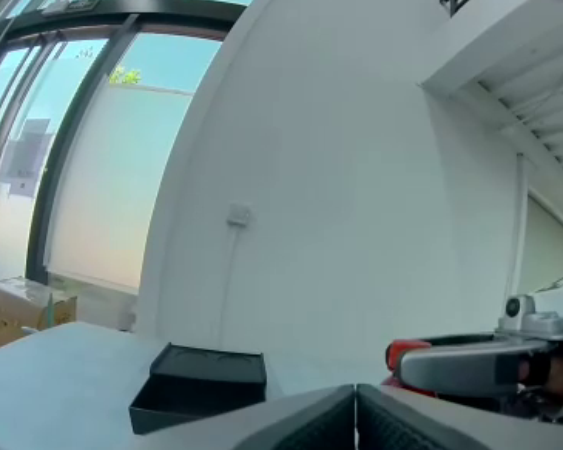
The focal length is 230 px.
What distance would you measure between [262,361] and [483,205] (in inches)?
63.59

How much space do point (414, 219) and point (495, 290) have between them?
0.881 m

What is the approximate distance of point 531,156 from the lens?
1295 millimetres

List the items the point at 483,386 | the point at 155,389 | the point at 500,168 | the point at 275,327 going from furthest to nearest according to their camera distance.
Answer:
the point at 500,168, the point at 275,327, the point at 155,389, the point at 483,386

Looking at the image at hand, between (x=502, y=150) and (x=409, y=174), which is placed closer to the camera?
(x=409, y=174)

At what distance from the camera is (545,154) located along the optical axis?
4.113 ft

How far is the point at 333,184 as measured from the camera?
1.121m

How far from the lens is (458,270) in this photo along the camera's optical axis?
1.105 metres

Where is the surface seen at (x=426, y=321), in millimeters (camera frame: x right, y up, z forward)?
(790, -528, 1044)

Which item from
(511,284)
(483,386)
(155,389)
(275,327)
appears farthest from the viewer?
(511,284)

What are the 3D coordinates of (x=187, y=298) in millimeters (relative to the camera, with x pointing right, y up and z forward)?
(-421, -300, 1007)

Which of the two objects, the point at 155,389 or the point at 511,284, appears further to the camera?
the point at 511,284

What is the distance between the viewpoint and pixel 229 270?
103.5 cm

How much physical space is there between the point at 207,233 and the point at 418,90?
1.471m

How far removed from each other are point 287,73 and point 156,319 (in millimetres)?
1328

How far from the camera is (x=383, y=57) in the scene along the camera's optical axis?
4.147 feet

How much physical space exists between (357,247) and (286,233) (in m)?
0.345

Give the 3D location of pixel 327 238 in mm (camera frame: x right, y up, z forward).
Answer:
(211, -58, 1079)

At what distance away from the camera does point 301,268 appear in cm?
105.1

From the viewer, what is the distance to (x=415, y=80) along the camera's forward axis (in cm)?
126.4

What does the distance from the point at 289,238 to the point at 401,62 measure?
1342mm

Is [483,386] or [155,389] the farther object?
[155,389]

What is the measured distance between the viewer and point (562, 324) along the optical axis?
70 mm
